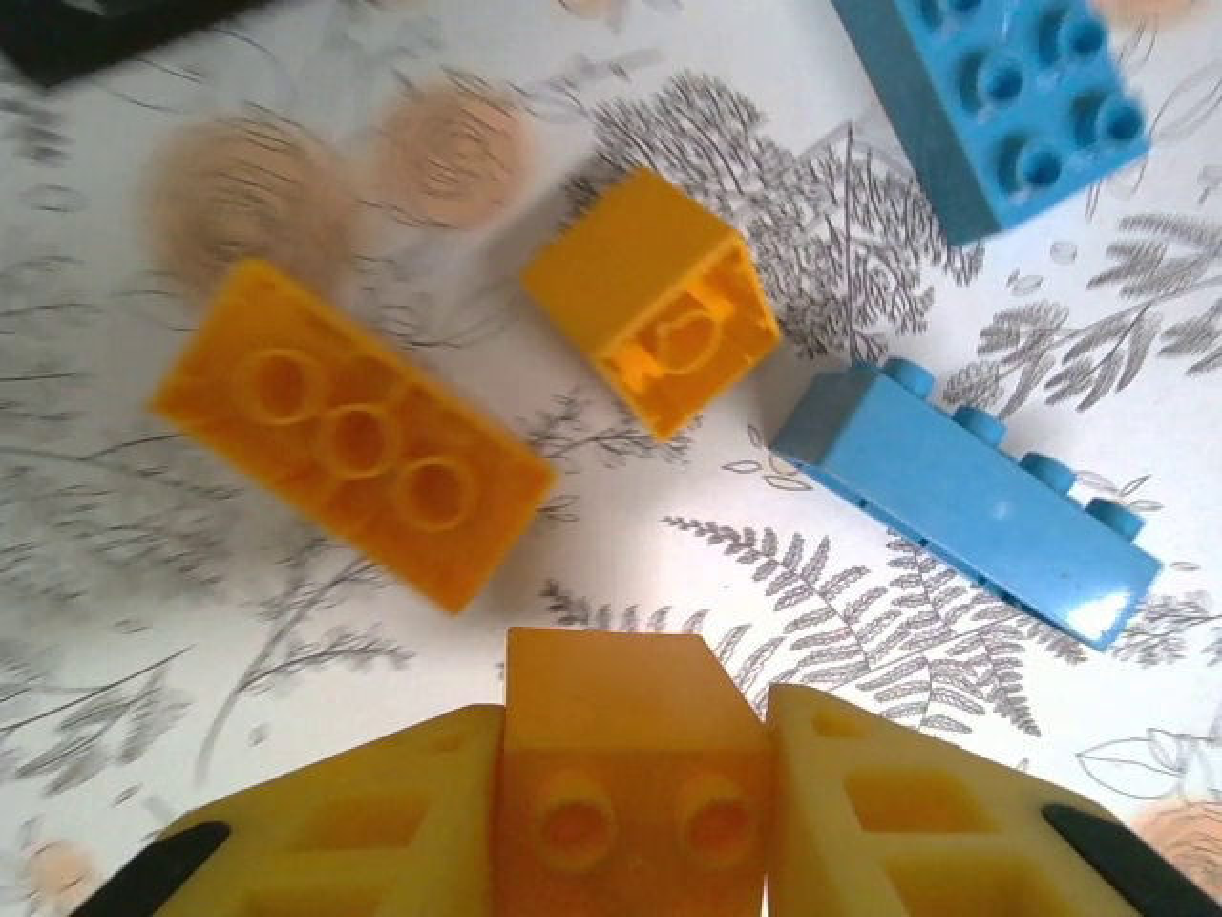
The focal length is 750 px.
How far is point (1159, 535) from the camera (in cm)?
16.2
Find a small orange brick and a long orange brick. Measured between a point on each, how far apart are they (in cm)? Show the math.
Small orange brick: at (653, 297), depth ≈ 11.9 cm
Long orange brick: at (354, 436), depth ≈ 13.1 cm
Gap across the image ≈ 5.7 cm
Depth gap = 13.1 - 11.9 = 1.2 cm
Straight-line distance = √(gap across the image² + depth gap²) = √(5.7² + 1.2²) = 5.8 cm
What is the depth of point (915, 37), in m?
0.130
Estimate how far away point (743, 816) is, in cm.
7.8
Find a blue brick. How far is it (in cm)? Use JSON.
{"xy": [965, 501], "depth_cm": 12.6}
